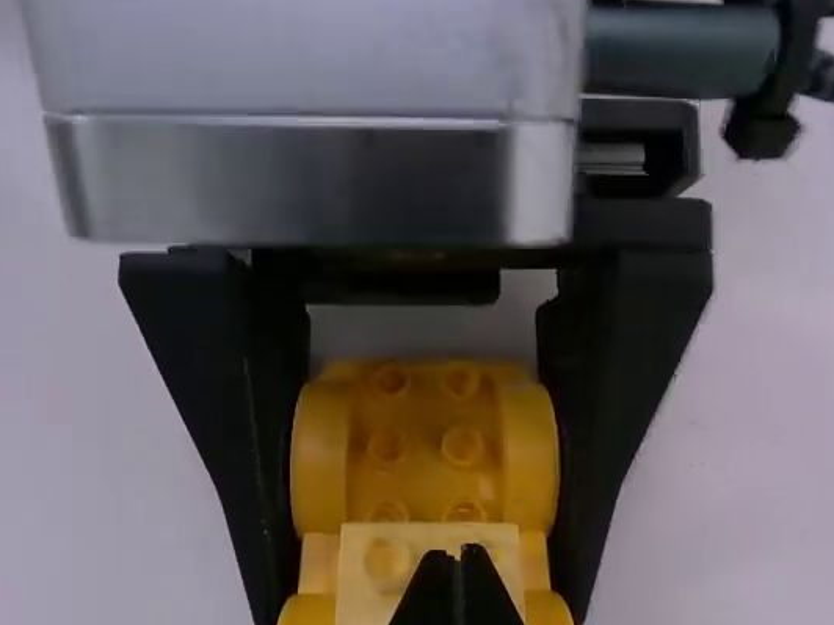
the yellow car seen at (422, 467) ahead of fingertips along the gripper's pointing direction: 3 cm
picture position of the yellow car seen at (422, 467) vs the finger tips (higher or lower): higher
